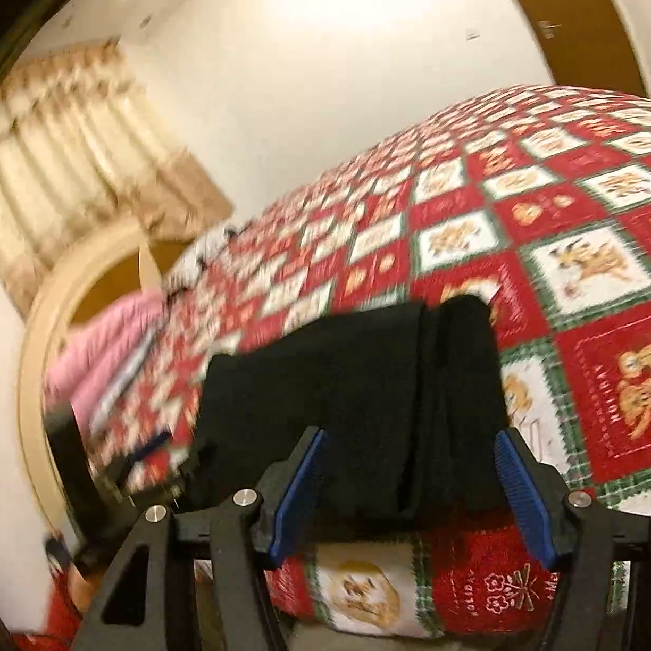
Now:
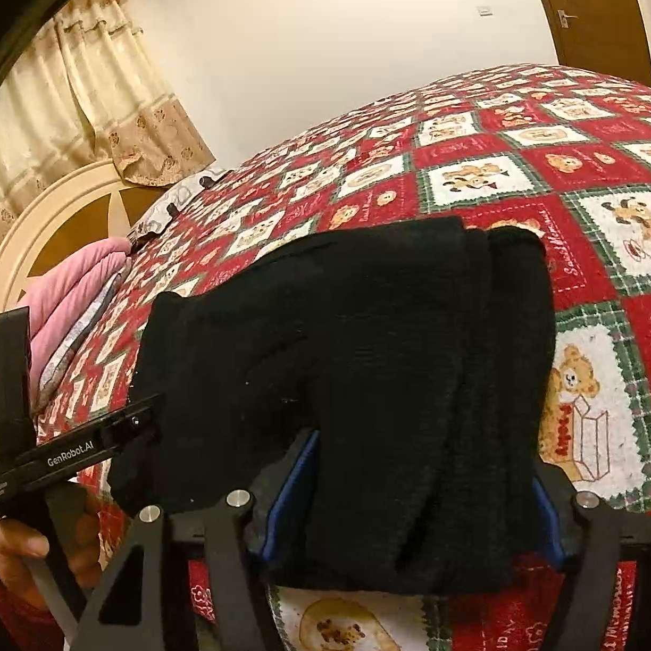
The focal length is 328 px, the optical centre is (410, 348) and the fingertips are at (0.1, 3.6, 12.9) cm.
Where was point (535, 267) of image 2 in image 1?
[479, 324]
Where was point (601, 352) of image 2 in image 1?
[534, 377]
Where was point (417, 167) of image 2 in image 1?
[411, 229]
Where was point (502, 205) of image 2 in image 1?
[470, 265]
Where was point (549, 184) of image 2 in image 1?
[510, 239]
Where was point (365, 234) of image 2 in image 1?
[364, 308]
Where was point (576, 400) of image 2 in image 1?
[514, 412]
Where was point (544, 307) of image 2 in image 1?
[486, 352]
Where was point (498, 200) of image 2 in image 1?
[468, 261]
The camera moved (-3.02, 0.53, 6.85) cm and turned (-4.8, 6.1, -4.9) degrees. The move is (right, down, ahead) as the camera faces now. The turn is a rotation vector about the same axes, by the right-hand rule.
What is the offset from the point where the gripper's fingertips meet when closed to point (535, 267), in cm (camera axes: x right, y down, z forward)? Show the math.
In image 1: (479, 324)
Lens distortion: too large to triangulate
Depth: about 13.4 cm
Right of the camera: about 5.5 cm
Down from the camera: about -3.6 cm
Offset = (right, down, depth) - fingertips = (5.5, -3.6, 13.4) - (0.1, 3.6, 12.9) = (5.4, -7.2, 0.5) cm
Between the fingers? no
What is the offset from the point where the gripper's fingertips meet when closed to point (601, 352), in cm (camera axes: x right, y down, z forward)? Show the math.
In image 1: (534, 377)
Lens distortion: too large to triangulate
Depth: about 12.3 cm
Right of the camera: about 8.2 cm
Down from the camera: about 0.2 cm
Offset = (right, down, depth) - fingertips = (8.2, 0.2, 12.3) - (0.1, 3.6, 12.9) = (8.1, -3.4, -0.6) cm
Between the fingers? no
